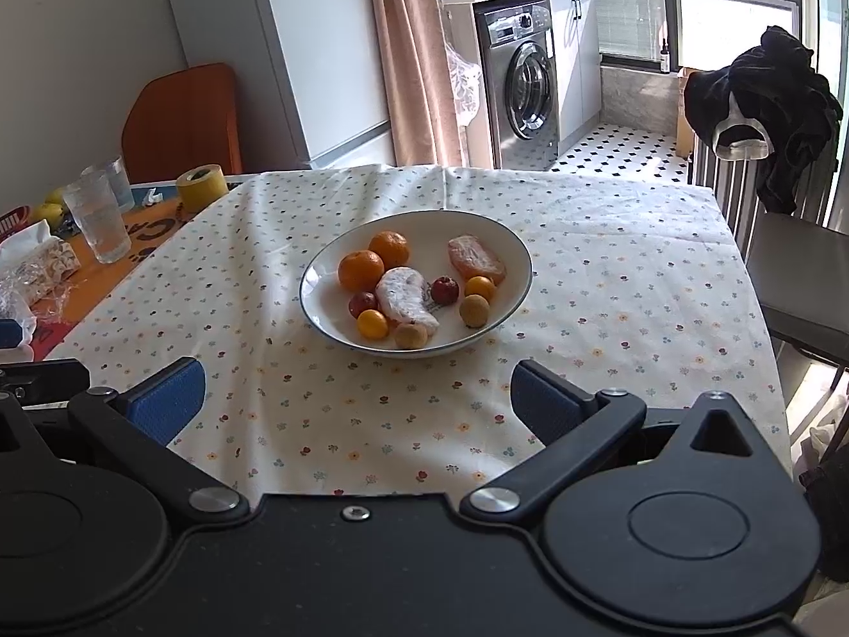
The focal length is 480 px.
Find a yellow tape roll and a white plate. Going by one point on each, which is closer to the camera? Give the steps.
Yellow tape roll: pixel (204, 183), depth ≈ 73.1 cm
White plate: pixel (428, 232), depth ≈ 49.7 cm
Depths: 49.7 < 73.1
Closer to the camera: white plate
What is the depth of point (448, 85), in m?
1.453
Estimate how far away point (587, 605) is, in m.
0.035
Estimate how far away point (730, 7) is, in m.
1.772
